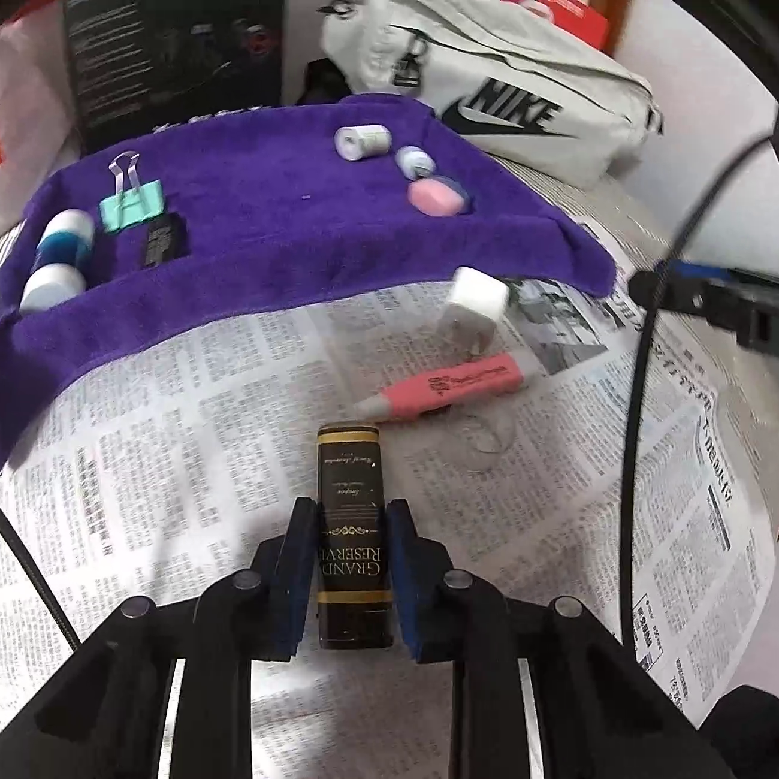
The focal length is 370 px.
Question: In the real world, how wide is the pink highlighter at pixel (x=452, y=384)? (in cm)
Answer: I'd put it at 1.7 cm.

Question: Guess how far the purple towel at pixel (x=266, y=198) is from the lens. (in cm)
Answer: Somewhere near 20.5 cm.

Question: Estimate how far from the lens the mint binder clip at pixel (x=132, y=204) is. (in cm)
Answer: 18.0 cm from the camera.

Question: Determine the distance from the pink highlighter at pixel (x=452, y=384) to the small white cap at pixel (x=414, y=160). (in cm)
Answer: Somewhere around 18.3 cm.

